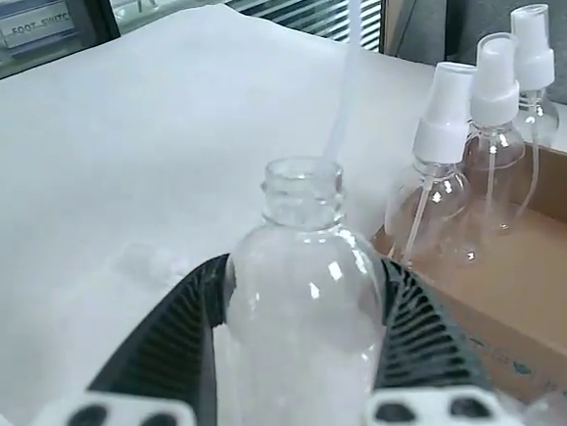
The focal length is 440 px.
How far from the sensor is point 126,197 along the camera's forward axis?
0.382m

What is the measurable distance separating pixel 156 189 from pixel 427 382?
0.338 metres

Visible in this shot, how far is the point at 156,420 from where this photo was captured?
0.242ft

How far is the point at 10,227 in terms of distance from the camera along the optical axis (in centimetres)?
35.9

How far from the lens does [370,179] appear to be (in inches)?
15.10

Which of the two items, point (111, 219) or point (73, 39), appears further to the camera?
point (73, 39)

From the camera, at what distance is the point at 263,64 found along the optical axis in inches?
22.94

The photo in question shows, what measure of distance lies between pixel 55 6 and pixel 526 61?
0.748m

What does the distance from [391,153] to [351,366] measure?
0.317 meters

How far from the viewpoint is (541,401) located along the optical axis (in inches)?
8.48

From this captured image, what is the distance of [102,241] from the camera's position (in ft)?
1.125

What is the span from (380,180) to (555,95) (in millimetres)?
245

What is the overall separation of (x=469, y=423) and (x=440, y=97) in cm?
16.2

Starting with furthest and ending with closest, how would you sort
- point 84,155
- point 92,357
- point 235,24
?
point 235,24 → point 84,155 → point 92,357

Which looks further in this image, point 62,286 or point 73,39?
point 73,39

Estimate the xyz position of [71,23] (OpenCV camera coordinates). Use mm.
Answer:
(-357, -319, 760)

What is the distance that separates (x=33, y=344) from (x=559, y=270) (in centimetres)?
34.4

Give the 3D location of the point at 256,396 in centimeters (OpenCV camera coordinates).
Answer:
(-0.8, 5.3, 12.8)

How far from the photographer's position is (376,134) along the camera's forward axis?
44.1 centimetres

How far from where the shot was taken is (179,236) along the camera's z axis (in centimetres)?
34.2

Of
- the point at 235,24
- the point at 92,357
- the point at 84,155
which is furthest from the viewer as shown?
the point at 235,24

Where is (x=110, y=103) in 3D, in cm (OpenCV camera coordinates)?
(-19.7, -12.5, 51.2)
